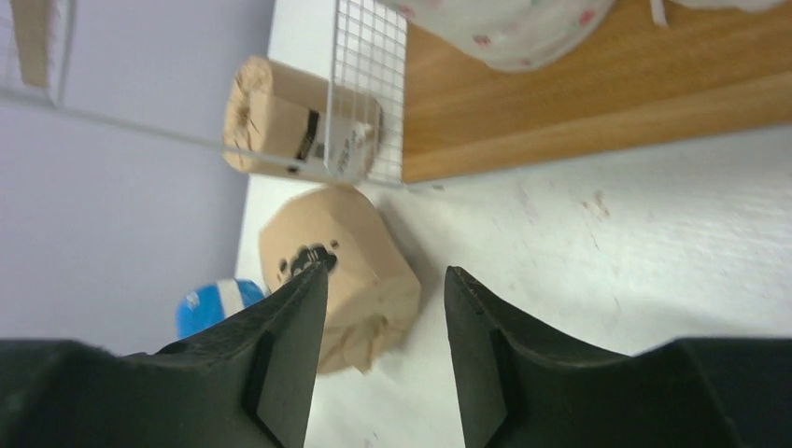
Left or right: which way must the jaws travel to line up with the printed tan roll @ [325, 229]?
left
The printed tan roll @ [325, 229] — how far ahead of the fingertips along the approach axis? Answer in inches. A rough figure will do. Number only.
4
